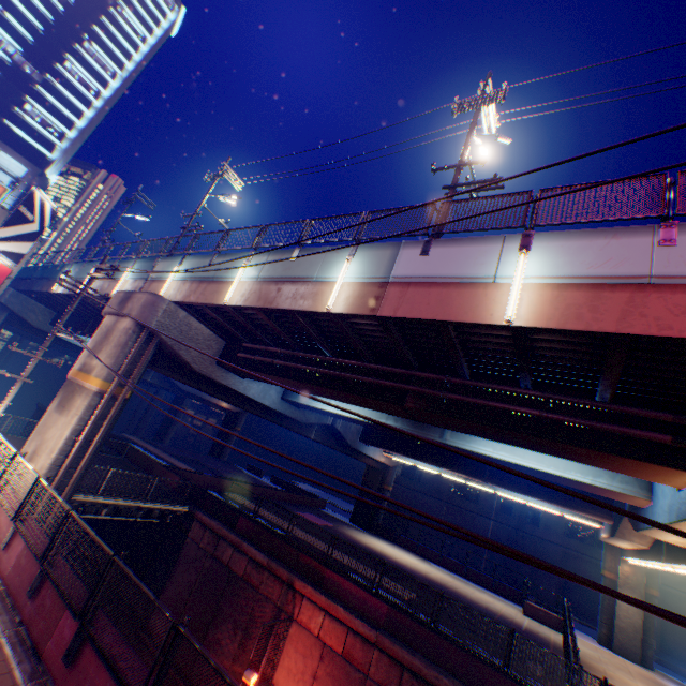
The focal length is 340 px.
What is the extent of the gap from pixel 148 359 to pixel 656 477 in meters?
18.2

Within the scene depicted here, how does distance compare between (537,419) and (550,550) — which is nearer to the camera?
(537,419)

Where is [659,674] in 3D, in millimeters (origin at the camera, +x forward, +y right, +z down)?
(22859, 21109, 22109)

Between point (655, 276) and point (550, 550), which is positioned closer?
point (655, 276)

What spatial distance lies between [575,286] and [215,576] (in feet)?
66.5

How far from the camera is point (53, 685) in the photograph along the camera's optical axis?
6.20m

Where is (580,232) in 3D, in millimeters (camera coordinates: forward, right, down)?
(7691, 5324, -2488)

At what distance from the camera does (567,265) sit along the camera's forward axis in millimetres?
7484

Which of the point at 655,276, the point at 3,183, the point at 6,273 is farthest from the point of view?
the point at 3,183

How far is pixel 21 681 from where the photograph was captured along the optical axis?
6.11m

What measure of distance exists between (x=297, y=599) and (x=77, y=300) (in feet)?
52.3

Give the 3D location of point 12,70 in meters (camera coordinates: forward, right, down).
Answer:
(38.38, -37.00, -30.52)

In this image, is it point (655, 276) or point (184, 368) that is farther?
point (184, 368)

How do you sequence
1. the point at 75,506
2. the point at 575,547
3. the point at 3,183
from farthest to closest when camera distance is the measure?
the point at 3,183, the point at 575,547, the point at 75,506

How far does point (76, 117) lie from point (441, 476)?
216 feet

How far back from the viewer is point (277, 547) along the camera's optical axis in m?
16.9

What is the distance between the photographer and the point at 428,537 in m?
42.8

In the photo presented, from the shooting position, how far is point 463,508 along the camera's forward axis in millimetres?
42438

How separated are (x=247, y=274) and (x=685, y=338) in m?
12.6

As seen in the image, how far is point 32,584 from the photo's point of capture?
7.68 m

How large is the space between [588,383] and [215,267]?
14.1m

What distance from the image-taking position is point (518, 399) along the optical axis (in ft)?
32.7

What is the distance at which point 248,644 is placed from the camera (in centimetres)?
1530
